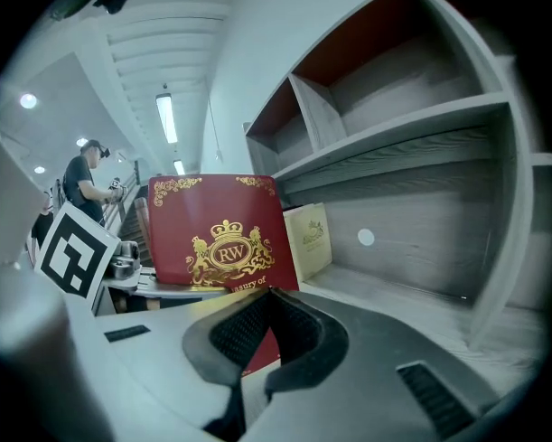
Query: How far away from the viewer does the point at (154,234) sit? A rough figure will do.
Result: It's about 12 cm away.
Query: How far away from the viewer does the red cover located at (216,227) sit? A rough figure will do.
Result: It's about 16 cm away.
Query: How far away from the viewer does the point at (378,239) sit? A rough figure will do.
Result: It's about 31 cm away.
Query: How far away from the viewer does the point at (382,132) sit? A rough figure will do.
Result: It's about 14 cm away.
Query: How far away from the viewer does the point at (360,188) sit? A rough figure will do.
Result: It's about 32 cm away.
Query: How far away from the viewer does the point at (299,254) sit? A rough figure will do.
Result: It's about 39 cm away.
